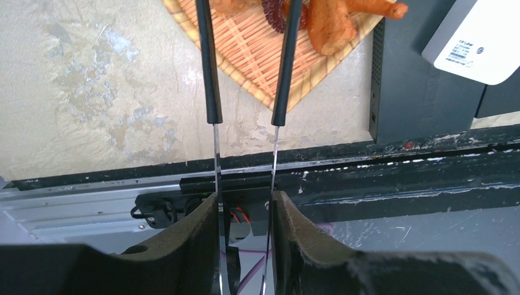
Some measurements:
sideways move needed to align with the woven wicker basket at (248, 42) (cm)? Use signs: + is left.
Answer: 0.5
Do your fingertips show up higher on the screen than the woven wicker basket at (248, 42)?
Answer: no
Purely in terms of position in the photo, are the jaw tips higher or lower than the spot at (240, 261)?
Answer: higher
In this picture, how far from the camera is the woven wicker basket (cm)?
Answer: 22.8
